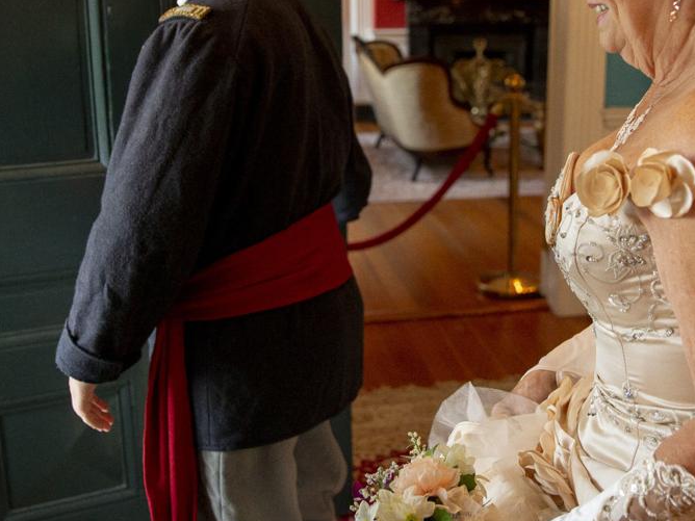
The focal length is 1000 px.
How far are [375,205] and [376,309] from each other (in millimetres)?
2228

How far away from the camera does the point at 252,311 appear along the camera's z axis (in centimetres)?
174

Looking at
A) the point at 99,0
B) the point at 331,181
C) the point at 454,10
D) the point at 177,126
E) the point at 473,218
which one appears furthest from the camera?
the point at 454,10

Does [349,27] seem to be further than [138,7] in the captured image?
Yes

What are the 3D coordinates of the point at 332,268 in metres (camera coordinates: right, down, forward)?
(-0.03, 0.01, 1.85)

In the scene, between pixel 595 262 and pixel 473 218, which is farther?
pixel 473 218

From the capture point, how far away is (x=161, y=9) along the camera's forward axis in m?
2.28

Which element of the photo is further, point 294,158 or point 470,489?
point 294,158

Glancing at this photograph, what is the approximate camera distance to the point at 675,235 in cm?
106

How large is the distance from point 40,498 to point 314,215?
3.68ft

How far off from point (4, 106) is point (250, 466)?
3.21ft

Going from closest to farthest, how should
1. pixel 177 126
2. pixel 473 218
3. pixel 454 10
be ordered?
pixel 177 126 < pixel 473 218 < pixel 454 10

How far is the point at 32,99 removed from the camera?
7.31ft

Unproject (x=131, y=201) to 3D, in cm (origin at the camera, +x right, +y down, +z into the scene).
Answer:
(-33, -9, 158)

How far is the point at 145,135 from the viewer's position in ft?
5.19

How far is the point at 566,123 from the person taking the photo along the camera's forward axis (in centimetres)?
416

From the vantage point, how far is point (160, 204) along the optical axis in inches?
61.6

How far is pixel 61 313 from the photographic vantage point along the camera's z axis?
238cm

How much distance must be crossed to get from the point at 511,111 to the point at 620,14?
11.7 feet

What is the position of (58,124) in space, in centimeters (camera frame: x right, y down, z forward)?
(-63, -30, 226)

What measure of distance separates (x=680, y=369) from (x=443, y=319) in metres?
3.32

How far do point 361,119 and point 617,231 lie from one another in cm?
933

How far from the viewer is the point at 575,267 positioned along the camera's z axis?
124cm
